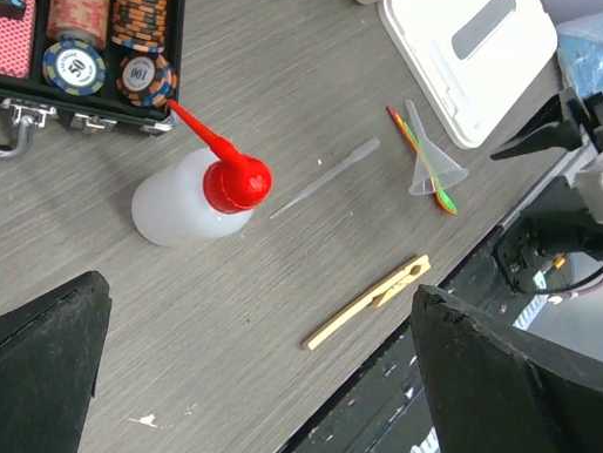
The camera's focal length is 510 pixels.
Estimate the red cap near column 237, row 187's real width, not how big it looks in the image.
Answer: The red cap near column 237, row 187: about 2.6 centimetres.
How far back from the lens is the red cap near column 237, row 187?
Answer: The red cap near column 237, row 187 sits about 28.4 centimetres away.
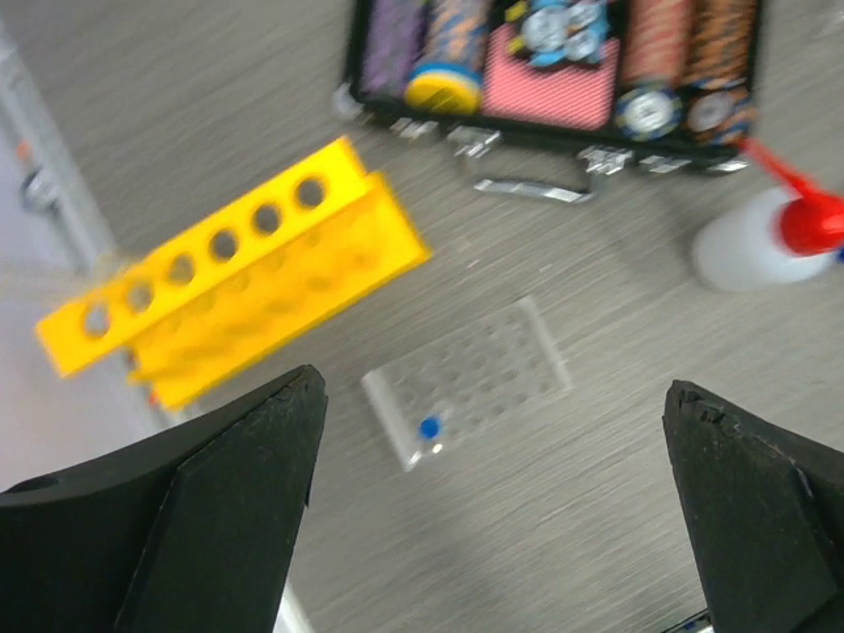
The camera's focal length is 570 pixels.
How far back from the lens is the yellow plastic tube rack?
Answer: The yellow plastic tube rack sits about 35.3 centimetres away.
